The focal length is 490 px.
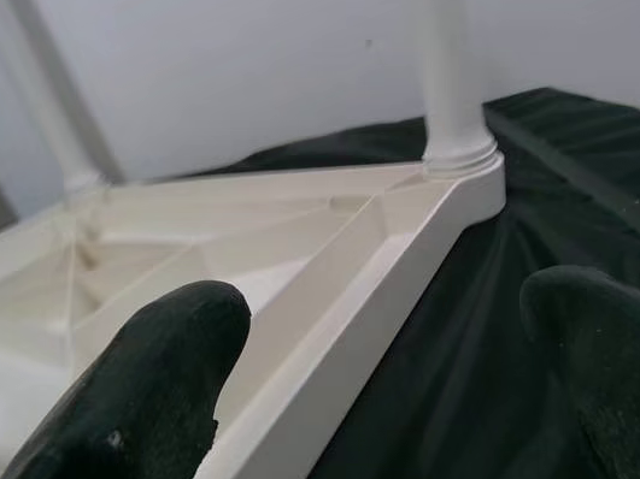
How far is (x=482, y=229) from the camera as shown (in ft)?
0.865

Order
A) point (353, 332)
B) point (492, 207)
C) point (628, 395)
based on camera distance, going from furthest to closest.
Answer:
point (492, 207)
point (353, 332)
point (628, 395)

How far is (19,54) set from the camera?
0.616 metres

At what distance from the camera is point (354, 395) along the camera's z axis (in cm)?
17.3

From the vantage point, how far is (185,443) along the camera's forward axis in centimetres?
7.4

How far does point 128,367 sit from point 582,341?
71mm

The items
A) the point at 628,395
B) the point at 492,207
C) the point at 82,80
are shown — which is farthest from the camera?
the point at 82,80

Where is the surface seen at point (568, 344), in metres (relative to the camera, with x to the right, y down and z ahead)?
(0.044, 0.019, 0.084)

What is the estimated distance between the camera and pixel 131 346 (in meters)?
0.072

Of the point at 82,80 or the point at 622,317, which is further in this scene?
the point at 82,80

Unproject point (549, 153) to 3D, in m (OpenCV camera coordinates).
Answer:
(0.167, -0.063, 0.347)

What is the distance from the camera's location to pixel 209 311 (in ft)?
0.279

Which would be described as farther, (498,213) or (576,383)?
(498,213)

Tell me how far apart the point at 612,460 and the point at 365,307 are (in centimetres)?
11.5

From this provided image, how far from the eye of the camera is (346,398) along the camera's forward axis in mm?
169

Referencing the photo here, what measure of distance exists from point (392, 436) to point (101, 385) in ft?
0.366

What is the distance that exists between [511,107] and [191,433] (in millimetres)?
503

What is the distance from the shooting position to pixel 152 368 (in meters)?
0.069

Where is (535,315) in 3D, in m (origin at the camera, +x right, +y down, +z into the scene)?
(0.044, 0.016, 0.096)

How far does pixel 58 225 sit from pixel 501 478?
0.479 meters

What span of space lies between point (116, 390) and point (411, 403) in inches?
4.76

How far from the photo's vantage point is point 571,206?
261mm

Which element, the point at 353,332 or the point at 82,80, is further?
the point at 82,80
